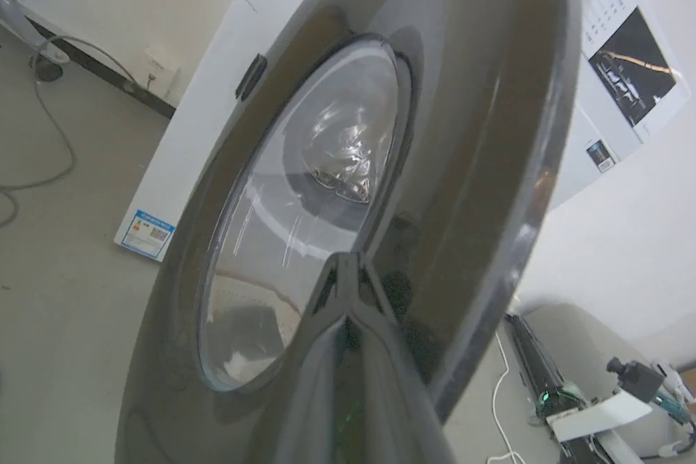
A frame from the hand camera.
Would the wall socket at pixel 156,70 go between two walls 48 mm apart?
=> no
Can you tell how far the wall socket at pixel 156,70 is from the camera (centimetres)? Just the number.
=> 92.6
